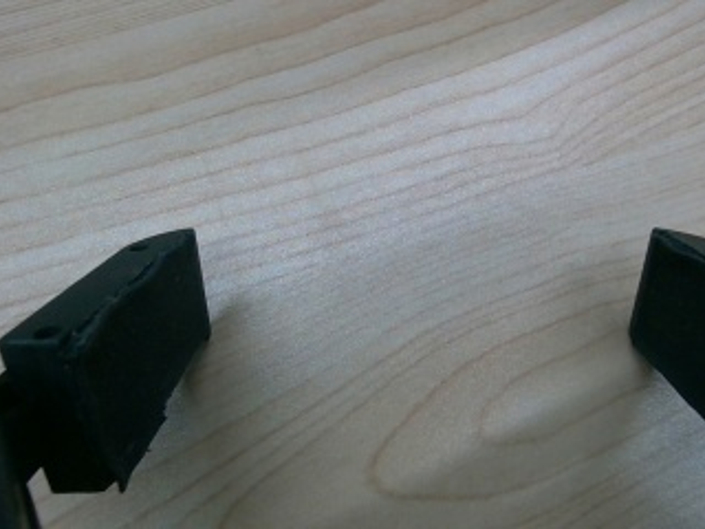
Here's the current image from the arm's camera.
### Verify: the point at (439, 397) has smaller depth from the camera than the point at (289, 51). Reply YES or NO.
YES

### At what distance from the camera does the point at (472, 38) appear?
13.0 centimeters

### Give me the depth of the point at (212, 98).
12.6 centimeters

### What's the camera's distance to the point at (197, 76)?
12.9 centimeters

